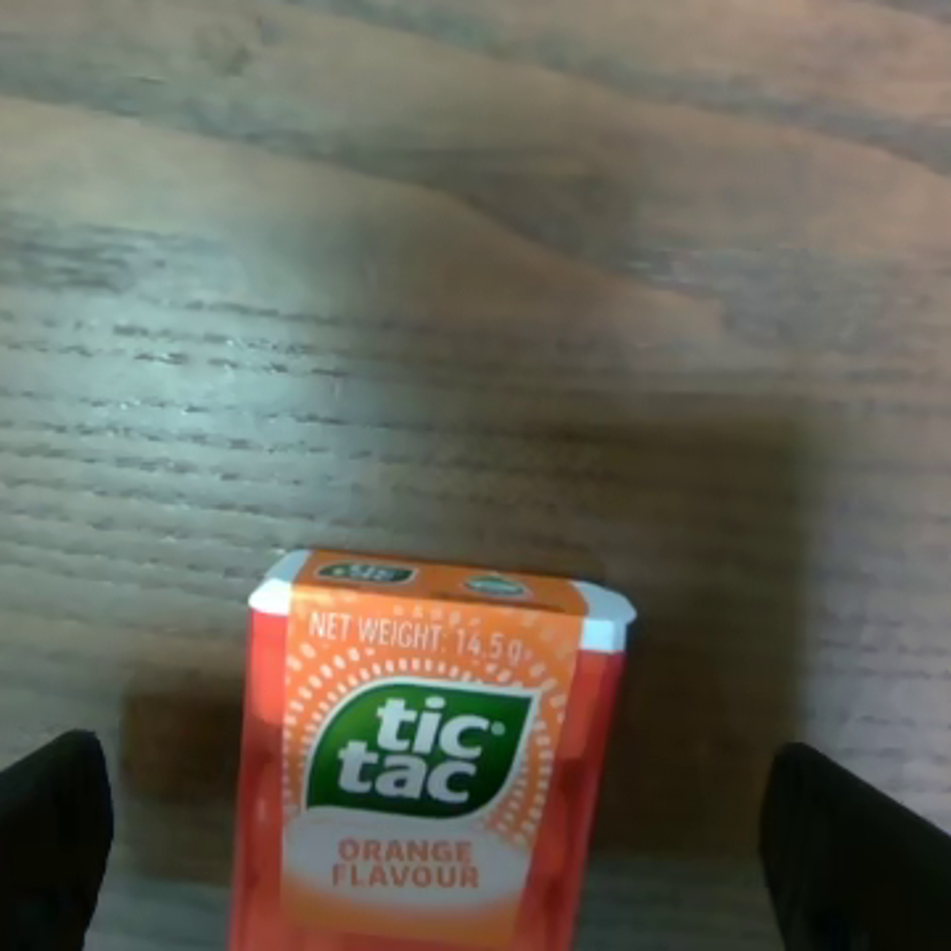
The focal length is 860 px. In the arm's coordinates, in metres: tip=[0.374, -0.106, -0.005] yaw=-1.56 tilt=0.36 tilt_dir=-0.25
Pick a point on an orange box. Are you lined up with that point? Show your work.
Orange box: pixel (434, 767)
Spot straight below the gripper: (419, 794)
Error right in the picture ≈ 0.001 m
Error up in the picture ≈ 0.008 m
Picture right, in the arm's axes = (cos(yaw), sin(yaw)) = (cos(-1.56), sin(-1.56)) = (0.011, -1.000)
Picture up, in the arm's axes = (-sin(yaw), cos(yaw)) = (1.000, 0.011)
Move = error right × picture right + error up × picture up = 0.001 × (0.011, -1.000) + 0.008 × (1.000, 0.011) = (0.008, -0.001) m
Goal = tip + move = (0.374, -0.106) + (0.008, -0.001) = (0.382, -0.107) m
Length of the move = √(0.008² + (-0.001)²) = 0.008 m
Lined up (within 0.02 m)? 0.008 < 0.02, so yes
